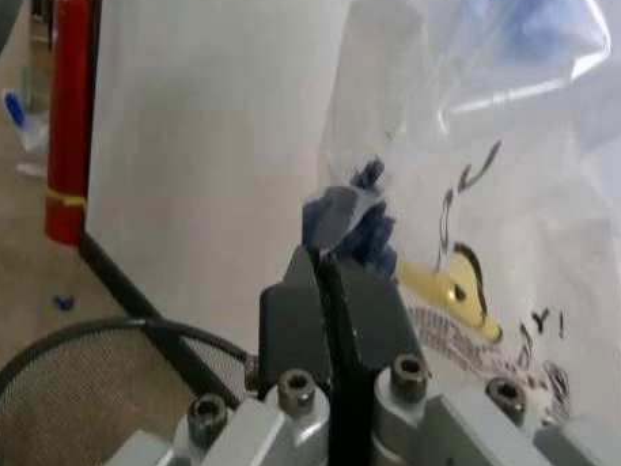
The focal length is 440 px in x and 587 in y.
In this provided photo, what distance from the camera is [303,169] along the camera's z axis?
60.0 cm

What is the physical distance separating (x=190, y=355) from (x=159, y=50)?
50.2 centimetres

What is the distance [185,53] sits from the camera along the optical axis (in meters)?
0.727

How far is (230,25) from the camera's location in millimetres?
663

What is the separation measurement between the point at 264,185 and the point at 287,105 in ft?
0.302

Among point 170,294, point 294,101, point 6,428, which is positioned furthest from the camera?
point 170,294

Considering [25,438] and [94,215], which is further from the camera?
[94,215]

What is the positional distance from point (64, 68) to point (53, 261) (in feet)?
1.040

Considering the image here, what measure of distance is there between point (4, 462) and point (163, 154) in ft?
1.793

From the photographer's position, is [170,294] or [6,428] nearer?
[6,428]

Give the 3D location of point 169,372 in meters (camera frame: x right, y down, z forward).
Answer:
(-0.136, 0.100, 0.411)

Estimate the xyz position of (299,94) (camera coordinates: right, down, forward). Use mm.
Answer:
(-17, -137, 597)

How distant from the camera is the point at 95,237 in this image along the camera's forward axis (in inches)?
37.66

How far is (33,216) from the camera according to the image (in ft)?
3.535

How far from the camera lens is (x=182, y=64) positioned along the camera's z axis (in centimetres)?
73.4

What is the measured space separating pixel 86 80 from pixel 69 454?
29.33 inches

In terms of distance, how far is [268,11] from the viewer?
61.9 cm

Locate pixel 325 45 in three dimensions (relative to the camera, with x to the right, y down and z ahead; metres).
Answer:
(0.016, -0.175, 0.568)

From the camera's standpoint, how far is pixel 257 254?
658mm

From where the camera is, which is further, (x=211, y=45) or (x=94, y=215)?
(x=94, y=215)

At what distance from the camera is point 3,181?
1183 mm

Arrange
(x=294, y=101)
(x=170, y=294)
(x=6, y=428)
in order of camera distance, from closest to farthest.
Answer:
1. (x=6, y=428)
2. (x=294, y=101)
3. (x=170, y=294)

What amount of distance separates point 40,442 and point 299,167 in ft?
1.280
